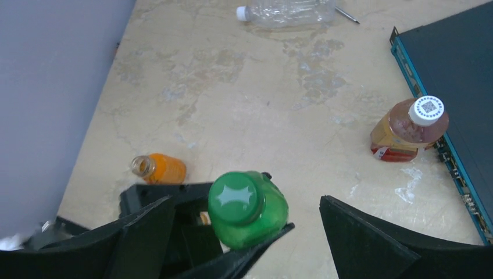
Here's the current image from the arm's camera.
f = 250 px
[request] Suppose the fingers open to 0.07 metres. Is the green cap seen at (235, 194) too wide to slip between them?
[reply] no
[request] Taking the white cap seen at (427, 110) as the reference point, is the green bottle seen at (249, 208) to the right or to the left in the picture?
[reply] left
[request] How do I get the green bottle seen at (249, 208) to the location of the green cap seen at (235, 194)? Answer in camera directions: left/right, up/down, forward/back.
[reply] left by 0.007 metres, then up by 0.007 metres, then forward by 0.002 metres
